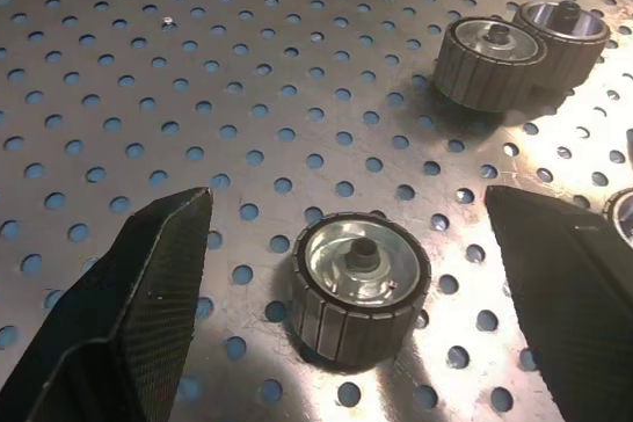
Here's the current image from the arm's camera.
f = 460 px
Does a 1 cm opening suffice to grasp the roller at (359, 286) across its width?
no
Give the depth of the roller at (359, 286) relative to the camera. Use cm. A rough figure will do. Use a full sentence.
In camera coordinates, the roller at (359, 286) has a depth of 11 cm.
